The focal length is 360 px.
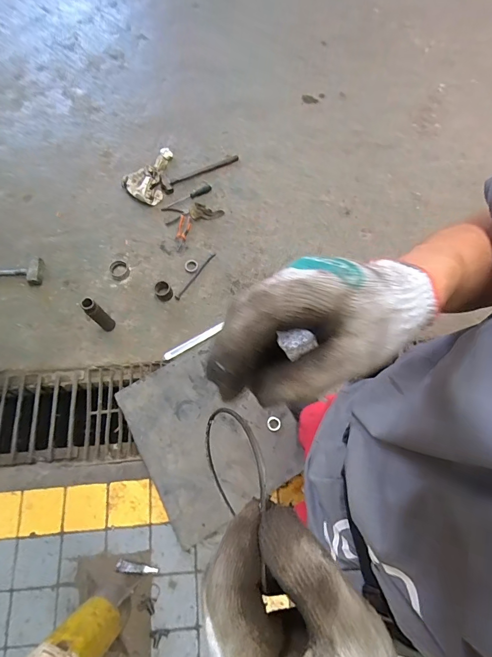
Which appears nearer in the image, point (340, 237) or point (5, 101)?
point (340, 237)

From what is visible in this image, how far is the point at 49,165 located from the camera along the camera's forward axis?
1.695m

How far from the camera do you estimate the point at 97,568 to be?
3.942 ft

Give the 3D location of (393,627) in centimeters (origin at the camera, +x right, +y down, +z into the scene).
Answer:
(14.7, 29.8, 36.0)

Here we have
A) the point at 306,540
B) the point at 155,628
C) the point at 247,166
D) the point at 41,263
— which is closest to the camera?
the point at 306,540

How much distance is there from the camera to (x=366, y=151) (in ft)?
5.945

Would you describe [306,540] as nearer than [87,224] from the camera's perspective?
Yes

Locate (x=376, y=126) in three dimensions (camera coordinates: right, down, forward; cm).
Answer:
(66.8, -103.5, 185.2)

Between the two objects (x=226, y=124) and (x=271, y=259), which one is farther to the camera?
(x=226, y=124)

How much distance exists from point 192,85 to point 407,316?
2.057m

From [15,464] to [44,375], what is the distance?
0.340m

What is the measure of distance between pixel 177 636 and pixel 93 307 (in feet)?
3.733

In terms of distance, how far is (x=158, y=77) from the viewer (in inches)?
72.90

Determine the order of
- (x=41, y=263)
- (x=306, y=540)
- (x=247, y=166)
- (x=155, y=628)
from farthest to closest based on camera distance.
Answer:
(x=247, y=166) → (x=41, y=263) → (x=155, y=628) → (x=306, y=540)

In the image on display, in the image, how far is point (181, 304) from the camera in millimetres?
1554

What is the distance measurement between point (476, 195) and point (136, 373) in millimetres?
1724

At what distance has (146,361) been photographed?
58.89 inches

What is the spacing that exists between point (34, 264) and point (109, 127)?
782 millimetres

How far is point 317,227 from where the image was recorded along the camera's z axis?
161.0cm

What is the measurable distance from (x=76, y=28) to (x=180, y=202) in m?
1.137

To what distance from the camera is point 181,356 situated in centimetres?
148.1

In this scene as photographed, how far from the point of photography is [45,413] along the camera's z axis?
146.2cm

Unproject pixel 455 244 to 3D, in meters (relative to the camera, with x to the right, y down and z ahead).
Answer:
(0.177, -0.071, 0.305)
